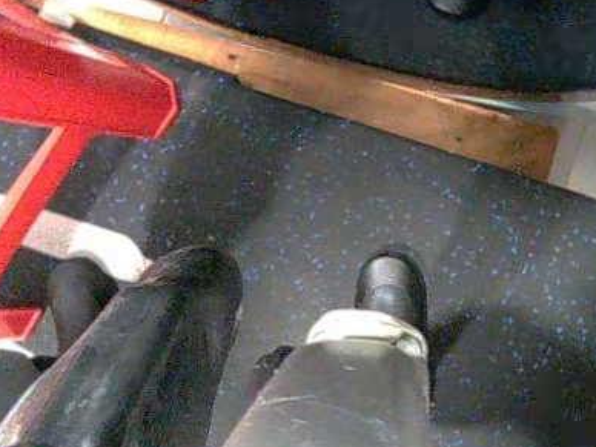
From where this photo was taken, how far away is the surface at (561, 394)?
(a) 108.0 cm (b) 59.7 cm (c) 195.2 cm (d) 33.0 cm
b
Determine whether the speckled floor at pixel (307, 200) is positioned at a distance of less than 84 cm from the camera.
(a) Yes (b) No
a
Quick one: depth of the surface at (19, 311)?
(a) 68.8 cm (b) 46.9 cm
a
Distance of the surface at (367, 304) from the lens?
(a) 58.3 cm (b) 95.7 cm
a
